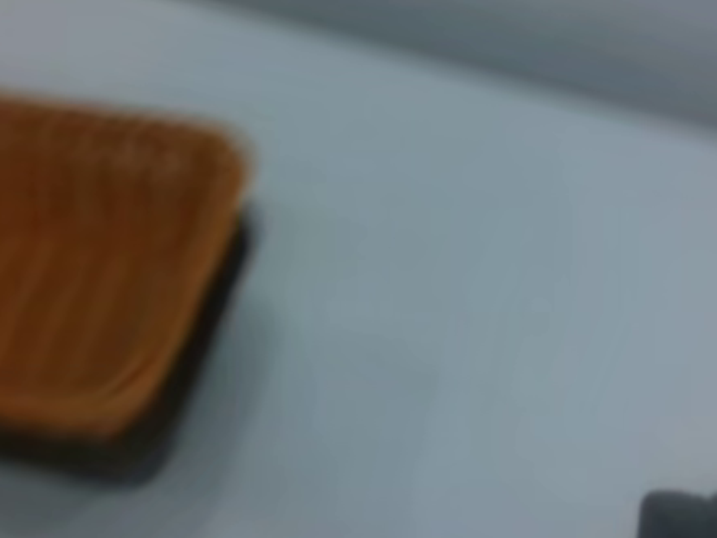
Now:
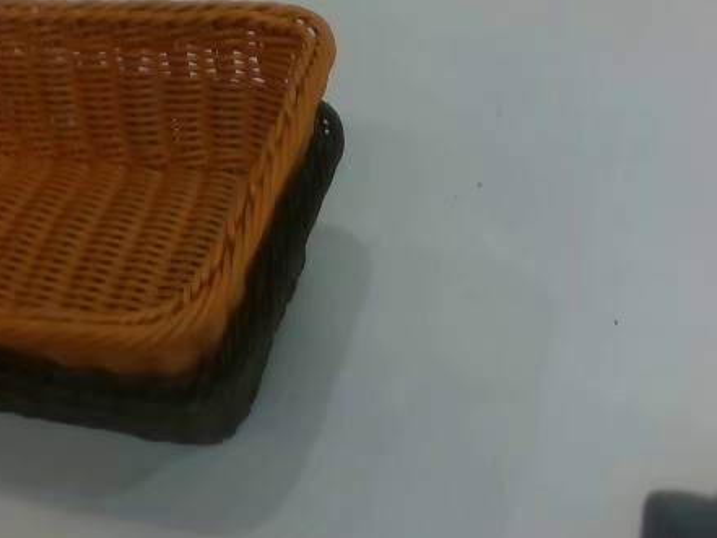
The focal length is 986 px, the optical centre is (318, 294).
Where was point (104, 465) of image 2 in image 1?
[37, 508]
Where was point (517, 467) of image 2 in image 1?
[385, 514]
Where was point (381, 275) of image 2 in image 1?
[280, 344]
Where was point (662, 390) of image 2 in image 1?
[503, 452]
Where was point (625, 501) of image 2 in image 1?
out of view
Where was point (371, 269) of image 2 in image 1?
[271, 338]
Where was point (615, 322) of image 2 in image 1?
[470, 392]
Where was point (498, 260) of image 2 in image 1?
[378, 335]
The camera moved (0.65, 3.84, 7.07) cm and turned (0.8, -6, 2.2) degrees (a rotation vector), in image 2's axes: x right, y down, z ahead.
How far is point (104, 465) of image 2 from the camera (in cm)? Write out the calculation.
Match in image 1: (37, 508)
Lens distortion: small
Corrected for the turn = (37, 508) rotated by (-0.8, 6, -2.2) degrees = (153, 526)
Shift in y = 526 - 465 = 61 px
Pixels from centre = 526 - 294 = 232 px
Depth = (focal length × move down - pixels from centre × move ahead) / shift = (986 × 3.84 - 232 × 7.07) / 61 = (3786.24 - 1640.24) / 61 = 2146 / 61 = 35.2 cm
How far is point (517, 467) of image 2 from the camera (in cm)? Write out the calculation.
Match in image 1: (385, 514)
Lens distortion: small
Corrected for the turn = (385, 514) rotated by (-0.8, 6, -2.2) degrees = (499, 527)
Shift in y = 527 - 467 = 60 px
Pixels from centre = 527 - 294 = 233 px
Depth = (focal length × move down - pixels from centre × move ahead) / shift = (986 × 3.84 - 233 × 7.07) / 60 = (3786.24 - 1647.31) / 60 = 2138.93 / 60 = 35.6 cm
